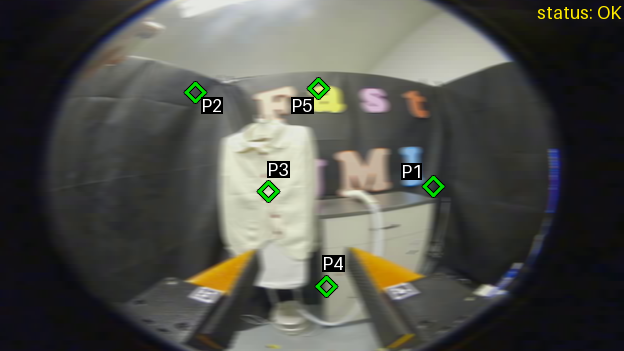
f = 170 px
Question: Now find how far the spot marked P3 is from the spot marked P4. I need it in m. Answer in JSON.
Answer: {"answer_m": 0.564}

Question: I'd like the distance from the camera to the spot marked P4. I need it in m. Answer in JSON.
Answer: {"answer_m": 0.636}

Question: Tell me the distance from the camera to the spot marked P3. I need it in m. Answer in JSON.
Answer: {"answer_m": 0.673}

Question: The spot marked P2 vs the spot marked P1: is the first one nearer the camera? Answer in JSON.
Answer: {"answer": true}

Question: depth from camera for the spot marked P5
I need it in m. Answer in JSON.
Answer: {"answer_m": 1.049}

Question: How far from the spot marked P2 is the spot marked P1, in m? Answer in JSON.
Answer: {"answer_m": 1.713}

